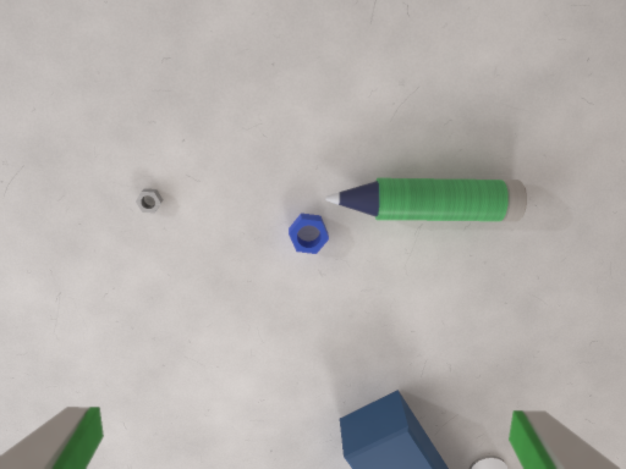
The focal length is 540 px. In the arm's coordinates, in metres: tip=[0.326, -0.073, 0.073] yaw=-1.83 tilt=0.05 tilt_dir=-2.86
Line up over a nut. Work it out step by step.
Nut: pixel (308, 244)
Where the gripper would land: (301, 223)
Gap right in the picture: about 0.004 m
Gap up in the picture: about -0.009 m
Picture right, in the arm's axes = (cos(yaw), sin(yaw)) = (cos(-1.83), sin(-1.83)) = (-0.256, -0.967)
Picture up, in the arm's axes = (-sin(yaw), cos(yaw)) = (0.967, -0.256)
Move = gap right * picture right + gap up * picture up = 0.004 * (-0.256, -0.967) + (-0.009) * (0.967, -0.256) = (-0.010, -0.002) m
New position = tip + move = (0.326, -0.073) + (-0.010, -0.002) = (0.316, -0.075) m
Length of the move = sqrt((-0.010)^2 + (-0.002)^2) = 0.010 m
Lined up before the move (within 0.02 m)? 0.010 < 0.02, so yes
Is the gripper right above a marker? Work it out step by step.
Marker: pixel (437, 199)
Where the gripper would land: (301, 223)
Gap right in the picture: about 0.057 m
Gap up in the picture: about 0.017 m
Picture right, in the arm's axes = (cos(yaw), sin(yaw)) = (cos(-1.83), sin(-1.83)) = (-0.256, -0.967)
Picture up, in the arm's axes = (-sin(yaw), cos(yaw)) = (0.967, -0.256)
Move = gap right * picture right + gap up * picture up = 0.057 * (-0.256, -0.967) + 0.017 * (0.967, -0.256) = (0.002, -0.059) m
New position = tip + move = (0.326, -0.073) + (0.002, -0.059) = (0.328, -0.132) m
Length of the move = sqrt(0.002^2 + (-0.059)^2) = 0.059 m
Lined up (within 0.02 m)? 0.059 >= 0.02, so no
